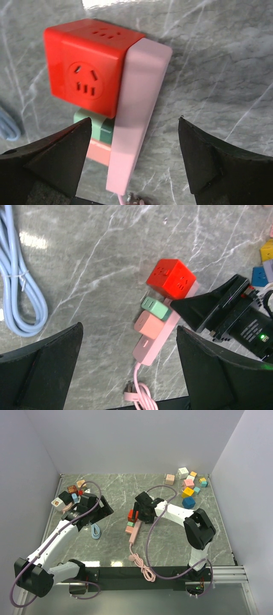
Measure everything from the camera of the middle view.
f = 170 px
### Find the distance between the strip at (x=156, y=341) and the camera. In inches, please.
The camera is 12.9in from the strip at (x=156, y=341).

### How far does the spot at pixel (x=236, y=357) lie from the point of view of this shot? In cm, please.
Roughly 8.1cm from the viewpoint.

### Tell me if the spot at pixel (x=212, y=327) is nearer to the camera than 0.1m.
No.

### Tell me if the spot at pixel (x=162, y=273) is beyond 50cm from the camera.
No.

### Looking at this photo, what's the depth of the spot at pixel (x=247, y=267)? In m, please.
0.497m, roughly.

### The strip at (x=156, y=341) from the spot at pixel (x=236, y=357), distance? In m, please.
My estimate is 0.250m.

